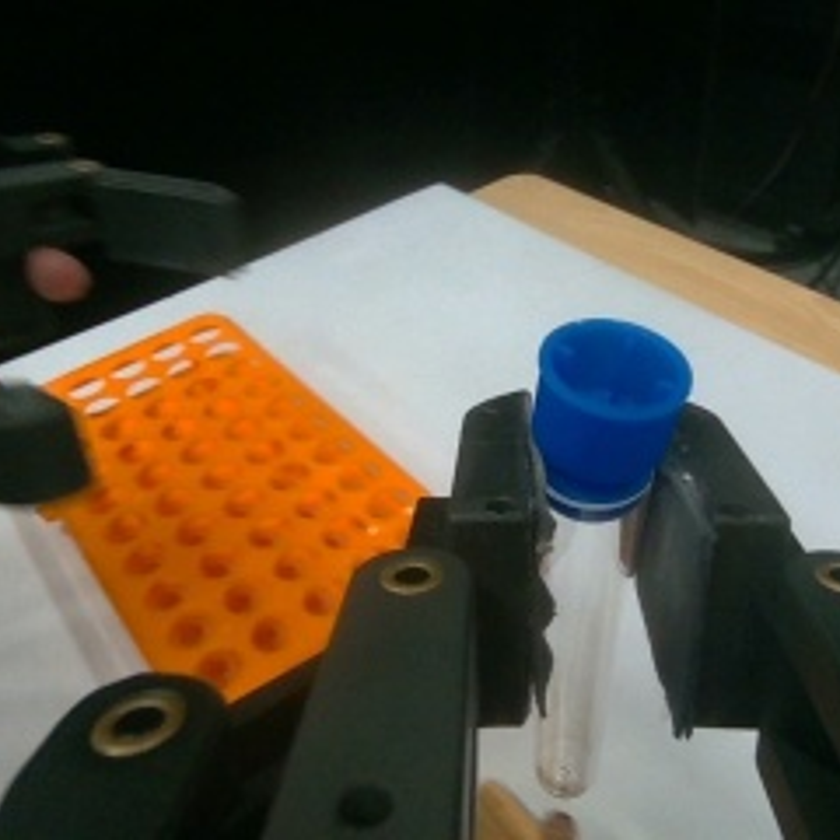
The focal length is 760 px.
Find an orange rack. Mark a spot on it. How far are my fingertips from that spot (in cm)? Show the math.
Where the fingertips would meet: at (569, 477), depth ≈ 11.2 cm
Orange rack: at (225, 526), depth ≈ 31.9 cm
Forward = object depth − fingertip depth = 31.9 − 11.2 = 20.7 cm
Right of the fingertips ≈ -12.8 cm
Down from the fingertips ≈ 3.6 cm
Distance = √(forward² + right² + down²) = √(20.7² + (-12.8)² + 3.6²) = 24.6 cm
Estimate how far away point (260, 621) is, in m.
0.283
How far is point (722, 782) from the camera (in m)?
0.275
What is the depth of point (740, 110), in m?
1.464
